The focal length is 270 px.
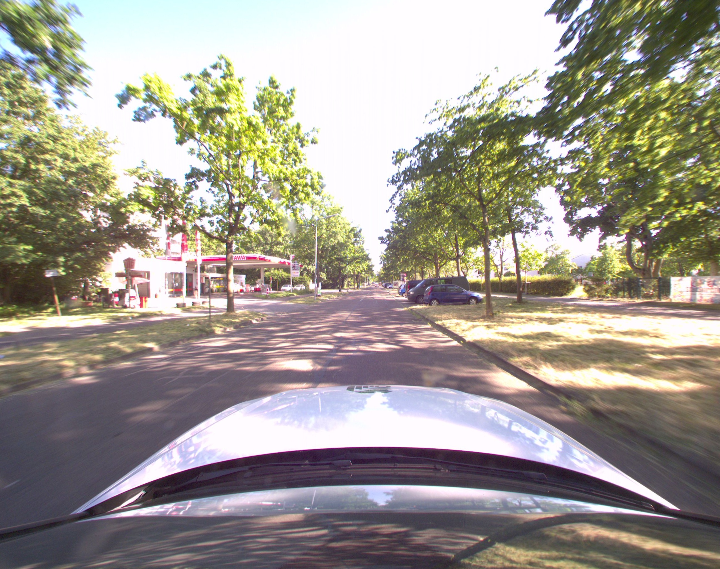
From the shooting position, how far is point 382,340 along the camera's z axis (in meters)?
7.41

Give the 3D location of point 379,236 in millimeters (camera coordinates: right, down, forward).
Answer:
(2291, -6983, 41447)

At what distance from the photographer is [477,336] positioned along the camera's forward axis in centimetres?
713

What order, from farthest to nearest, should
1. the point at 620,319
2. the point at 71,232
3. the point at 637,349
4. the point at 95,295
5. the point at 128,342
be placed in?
the point at 95,295, the point at 71,232, the point at 620,319, the point at 128,342, the point at 637,349

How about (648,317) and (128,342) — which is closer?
(128,342)

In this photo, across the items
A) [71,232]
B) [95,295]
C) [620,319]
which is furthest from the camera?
[95,295]

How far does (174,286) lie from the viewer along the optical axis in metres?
33.3

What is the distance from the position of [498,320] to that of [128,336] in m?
12.6

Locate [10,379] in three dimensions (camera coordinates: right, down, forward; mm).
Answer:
(-6252, 1673, 4747)

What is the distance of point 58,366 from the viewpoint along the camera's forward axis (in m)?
5.50

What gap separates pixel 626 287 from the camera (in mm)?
19946

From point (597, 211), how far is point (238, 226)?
91.4ft

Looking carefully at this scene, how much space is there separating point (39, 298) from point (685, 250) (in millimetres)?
40997

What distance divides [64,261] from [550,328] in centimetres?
2254

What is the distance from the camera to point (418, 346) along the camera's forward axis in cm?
671

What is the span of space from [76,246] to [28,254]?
1773 millimetres

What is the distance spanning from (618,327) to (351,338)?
817cm

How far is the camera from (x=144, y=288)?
31163mm

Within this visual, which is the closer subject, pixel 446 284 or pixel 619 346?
pixel 619 346

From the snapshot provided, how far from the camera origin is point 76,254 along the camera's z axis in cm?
1476

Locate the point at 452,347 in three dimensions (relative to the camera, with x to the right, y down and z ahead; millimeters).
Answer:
(2112, 1539, 6546)

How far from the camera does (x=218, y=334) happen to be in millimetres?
10151

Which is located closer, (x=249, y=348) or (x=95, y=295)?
(x=249, y=348)
